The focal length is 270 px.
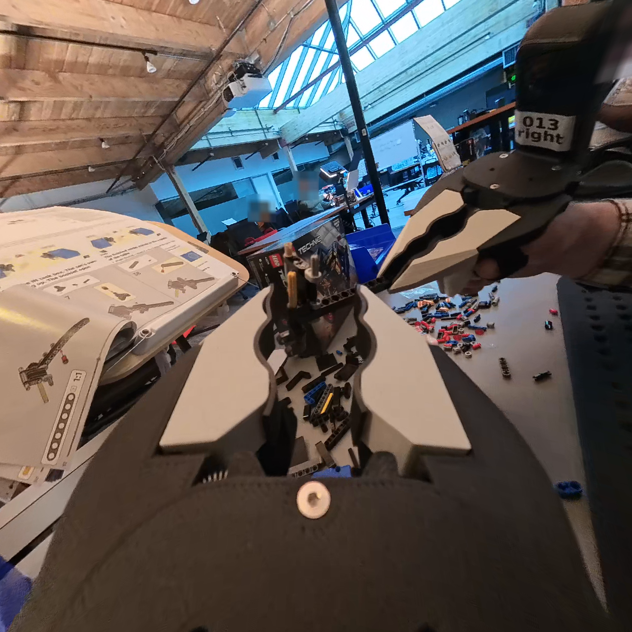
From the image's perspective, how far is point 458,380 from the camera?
79 mm

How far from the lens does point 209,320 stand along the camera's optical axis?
353.2 centimetres

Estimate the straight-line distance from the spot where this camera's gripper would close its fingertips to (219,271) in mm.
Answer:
372

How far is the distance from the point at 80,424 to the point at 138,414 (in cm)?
24.1

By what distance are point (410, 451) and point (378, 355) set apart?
0.104 feet

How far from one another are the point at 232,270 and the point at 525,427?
46.5cm

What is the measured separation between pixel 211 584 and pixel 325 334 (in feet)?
1.444

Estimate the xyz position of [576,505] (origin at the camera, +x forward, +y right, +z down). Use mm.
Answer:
(183, 180, 131)

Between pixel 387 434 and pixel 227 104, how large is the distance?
17.321 ft

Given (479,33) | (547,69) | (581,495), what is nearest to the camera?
(547,69)

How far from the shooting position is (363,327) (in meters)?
0.102

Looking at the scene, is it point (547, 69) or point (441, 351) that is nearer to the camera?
point (441, 351)

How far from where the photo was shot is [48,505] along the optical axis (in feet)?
1.240

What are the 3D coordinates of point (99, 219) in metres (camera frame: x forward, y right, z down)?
(0.467, -0.381, -0.169)

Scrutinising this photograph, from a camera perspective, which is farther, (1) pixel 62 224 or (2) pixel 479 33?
(2) pixel 479 33

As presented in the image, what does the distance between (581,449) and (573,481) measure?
0.109ft

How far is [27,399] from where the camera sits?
9.31 inches

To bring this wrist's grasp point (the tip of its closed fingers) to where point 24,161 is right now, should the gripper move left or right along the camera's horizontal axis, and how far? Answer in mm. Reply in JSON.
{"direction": "left", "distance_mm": 4969}

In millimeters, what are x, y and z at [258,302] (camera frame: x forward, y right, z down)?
(116, -25, -6)

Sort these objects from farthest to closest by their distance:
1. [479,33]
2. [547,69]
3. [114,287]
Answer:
[479,33], [114,287], [547,69]

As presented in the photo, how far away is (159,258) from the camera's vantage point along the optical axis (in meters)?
0.433

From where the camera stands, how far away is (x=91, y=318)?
10.50 inches

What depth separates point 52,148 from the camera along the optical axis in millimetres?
4606

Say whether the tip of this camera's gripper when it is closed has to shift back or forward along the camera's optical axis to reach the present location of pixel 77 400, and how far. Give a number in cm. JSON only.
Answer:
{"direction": "forward", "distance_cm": 8.7}

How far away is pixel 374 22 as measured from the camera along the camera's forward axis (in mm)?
4912

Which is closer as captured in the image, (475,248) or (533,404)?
(475,248)

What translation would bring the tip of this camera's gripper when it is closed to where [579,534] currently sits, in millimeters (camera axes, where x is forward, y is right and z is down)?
(19, 170, 157)
